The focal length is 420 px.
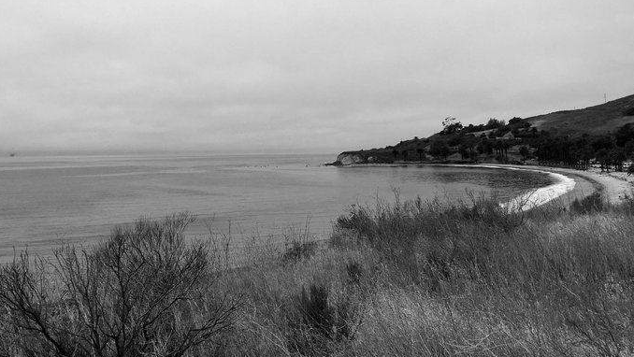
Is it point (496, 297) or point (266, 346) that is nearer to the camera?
point (266, 346)

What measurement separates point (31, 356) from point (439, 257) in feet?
20.7

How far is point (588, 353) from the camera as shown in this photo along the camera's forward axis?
320cm

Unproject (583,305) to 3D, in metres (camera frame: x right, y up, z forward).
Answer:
(2.67, -1.27, 4.38)

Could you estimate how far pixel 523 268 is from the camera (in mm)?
6338

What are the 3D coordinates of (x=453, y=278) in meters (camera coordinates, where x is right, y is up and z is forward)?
(1.92, -1.42, 6.10)

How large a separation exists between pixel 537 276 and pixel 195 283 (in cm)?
476

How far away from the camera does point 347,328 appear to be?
15.3ft

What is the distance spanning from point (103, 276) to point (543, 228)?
1010 cm

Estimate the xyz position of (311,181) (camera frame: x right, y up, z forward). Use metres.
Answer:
(-1.03, -0.60, 76.36)

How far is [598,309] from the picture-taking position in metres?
4.21

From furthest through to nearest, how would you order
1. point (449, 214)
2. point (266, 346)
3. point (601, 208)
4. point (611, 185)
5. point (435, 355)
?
point (611, 185), point (601, 208), point (449, 214), point (266, 346), point (435, 355)

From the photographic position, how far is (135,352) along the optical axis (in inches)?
135

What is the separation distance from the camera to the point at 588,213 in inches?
583

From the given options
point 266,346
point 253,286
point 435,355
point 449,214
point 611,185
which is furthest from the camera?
point 611,185

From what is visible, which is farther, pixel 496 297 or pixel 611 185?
pixel 611 185

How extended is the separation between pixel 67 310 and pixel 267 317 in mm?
2301

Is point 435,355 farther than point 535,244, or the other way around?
point 535,244

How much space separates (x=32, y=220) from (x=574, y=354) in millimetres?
36631

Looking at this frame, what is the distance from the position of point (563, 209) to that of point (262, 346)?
16.7 metres

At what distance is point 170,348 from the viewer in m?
3.70

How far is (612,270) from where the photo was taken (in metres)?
6.12

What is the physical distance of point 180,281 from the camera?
4.21 metres
